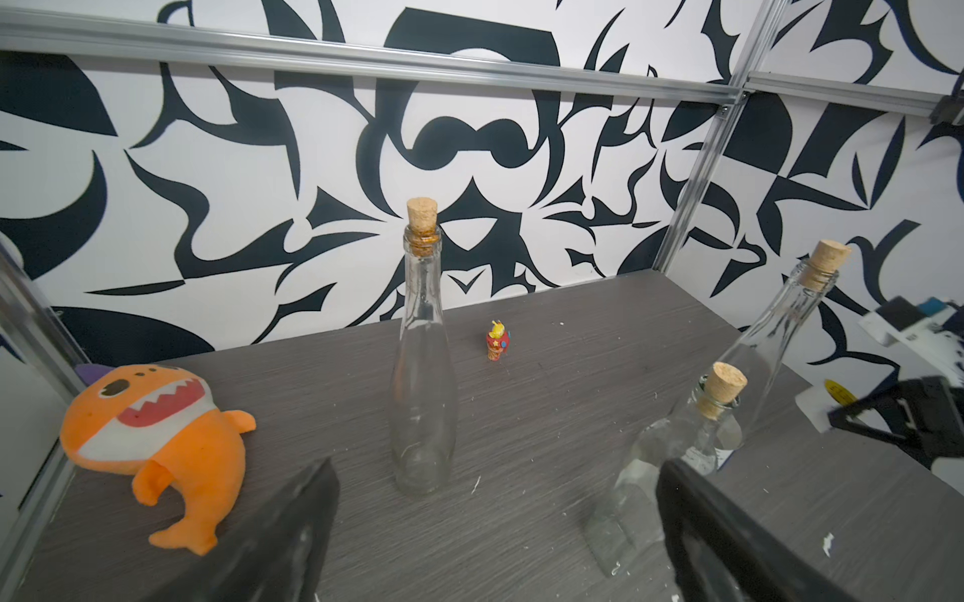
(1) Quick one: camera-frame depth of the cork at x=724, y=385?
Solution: roughly 23.9 cm
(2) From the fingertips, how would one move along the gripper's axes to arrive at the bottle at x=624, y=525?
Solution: right 12.9 cm, then down 25.1 cm, then forward 13.2 cm
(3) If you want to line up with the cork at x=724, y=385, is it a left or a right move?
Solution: right
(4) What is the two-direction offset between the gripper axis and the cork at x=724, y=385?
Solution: right 16.5 cm, then down 7.7 cm
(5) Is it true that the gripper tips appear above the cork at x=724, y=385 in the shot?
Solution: no
